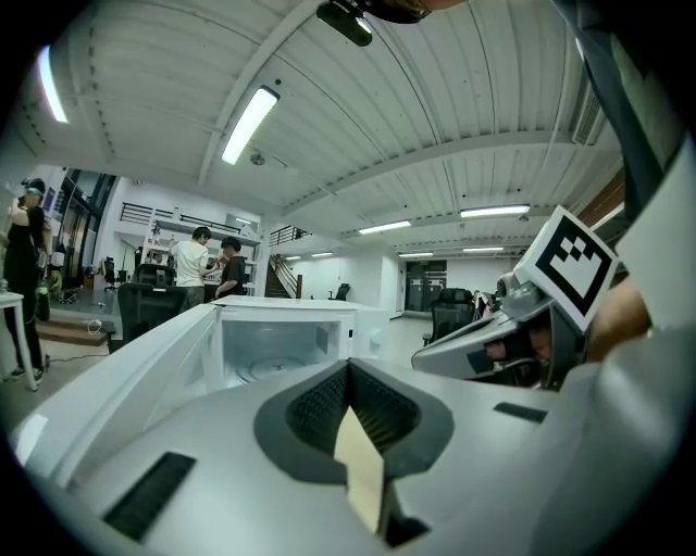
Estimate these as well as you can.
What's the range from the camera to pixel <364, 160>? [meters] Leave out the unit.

2.071

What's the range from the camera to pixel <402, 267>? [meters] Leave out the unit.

5.298

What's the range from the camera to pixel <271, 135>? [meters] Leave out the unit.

1.564

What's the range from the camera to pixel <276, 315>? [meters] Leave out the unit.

0.349

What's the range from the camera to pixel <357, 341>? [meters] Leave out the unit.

0.434

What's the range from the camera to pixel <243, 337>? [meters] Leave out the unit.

0.520

